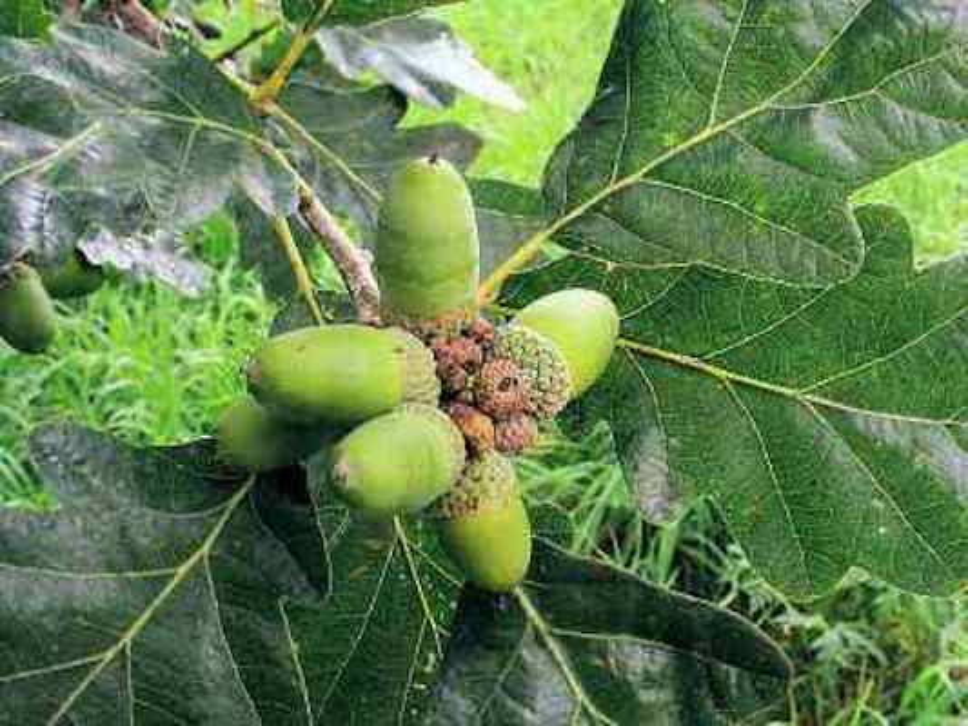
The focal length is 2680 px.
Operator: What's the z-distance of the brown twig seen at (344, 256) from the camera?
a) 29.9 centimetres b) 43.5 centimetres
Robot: b
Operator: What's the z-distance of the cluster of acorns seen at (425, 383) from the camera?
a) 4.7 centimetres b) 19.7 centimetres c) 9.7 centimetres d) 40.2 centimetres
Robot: d
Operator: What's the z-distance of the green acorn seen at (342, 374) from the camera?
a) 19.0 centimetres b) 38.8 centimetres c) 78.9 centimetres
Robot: b
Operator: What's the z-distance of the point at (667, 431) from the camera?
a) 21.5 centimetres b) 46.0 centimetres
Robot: b
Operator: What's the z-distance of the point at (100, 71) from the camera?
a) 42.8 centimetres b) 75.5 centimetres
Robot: a
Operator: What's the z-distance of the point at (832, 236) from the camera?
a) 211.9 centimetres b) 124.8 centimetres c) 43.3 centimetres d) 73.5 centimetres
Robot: c
